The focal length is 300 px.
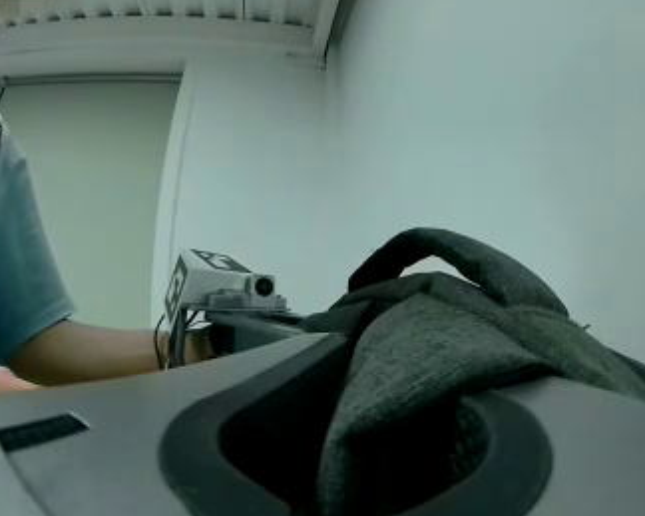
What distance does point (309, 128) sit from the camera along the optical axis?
1.901 metres

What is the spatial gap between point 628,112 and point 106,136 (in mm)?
2641

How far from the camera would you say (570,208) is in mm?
349

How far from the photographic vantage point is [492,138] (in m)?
0.498

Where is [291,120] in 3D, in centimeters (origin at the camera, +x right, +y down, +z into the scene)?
(-22.6, -91.5, 188.8)

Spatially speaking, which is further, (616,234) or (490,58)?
(490,58)

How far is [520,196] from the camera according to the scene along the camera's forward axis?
17.56 inches

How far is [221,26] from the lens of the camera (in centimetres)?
176.4

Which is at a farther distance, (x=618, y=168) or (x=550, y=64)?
(x=550, y=64)

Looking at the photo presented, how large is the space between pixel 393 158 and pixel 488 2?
23.39 inches

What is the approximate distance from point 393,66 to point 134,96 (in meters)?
2.021

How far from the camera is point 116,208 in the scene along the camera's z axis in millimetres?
1836

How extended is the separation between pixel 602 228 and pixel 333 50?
7.133 ft

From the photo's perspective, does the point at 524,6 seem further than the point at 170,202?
No

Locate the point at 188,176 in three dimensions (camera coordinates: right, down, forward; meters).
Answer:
(-0.843, -0.477, 1.763)

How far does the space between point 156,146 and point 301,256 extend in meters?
1.280

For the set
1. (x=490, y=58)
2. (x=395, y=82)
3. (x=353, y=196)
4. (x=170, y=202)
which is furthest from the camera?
(x=170, y=202)

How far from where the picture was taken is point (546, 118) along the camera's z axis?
364 mm

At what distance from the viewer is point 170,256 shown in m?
1.710

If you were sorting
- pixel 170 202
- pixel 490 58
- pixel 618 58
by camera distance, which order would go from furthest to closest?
pixel 170 202
pixel 490 58
pixel 618 58

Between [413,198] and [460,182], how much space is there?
9.35 inches

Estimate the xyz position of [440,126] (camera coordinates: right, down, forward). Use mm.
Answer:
(303, -331, 680)

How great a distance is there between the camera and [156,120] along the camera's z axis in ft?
6.261
